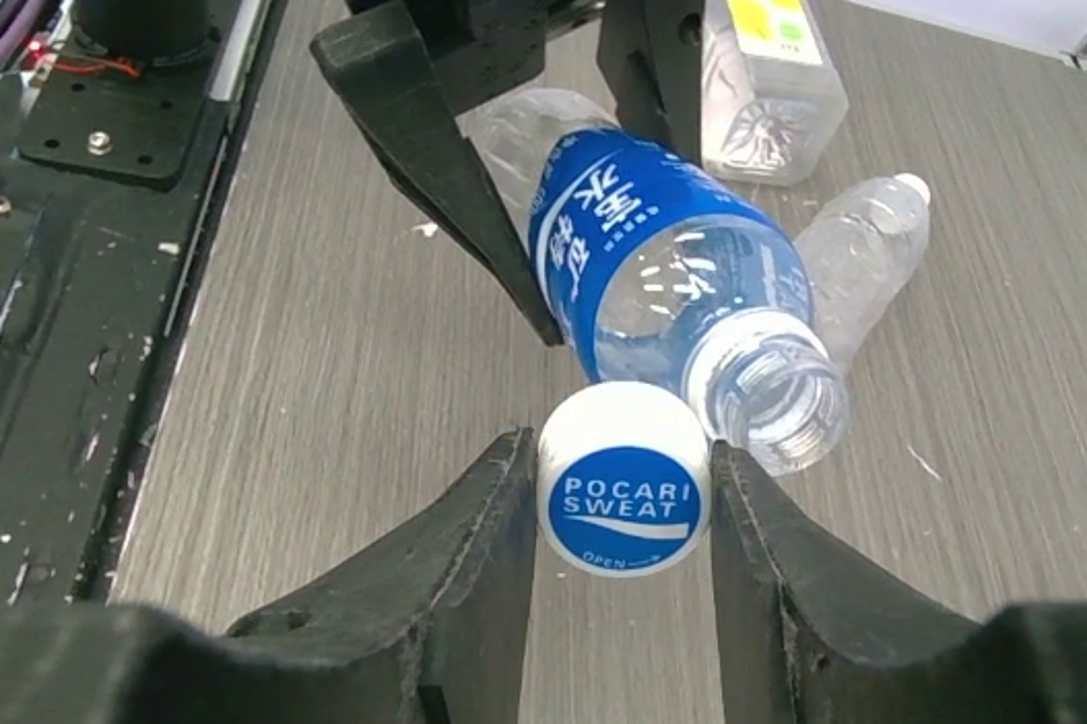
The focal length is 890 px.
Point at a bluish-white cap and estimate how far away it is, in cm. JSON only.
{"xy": [619, 440], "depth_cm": 13.8}
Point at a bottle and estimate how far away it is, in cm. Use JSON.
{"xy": [863, 240], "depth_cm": 47.2}
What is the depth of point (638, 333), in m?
0.200
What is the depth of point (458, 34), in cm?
23.6
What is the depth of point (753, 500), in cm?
11.3
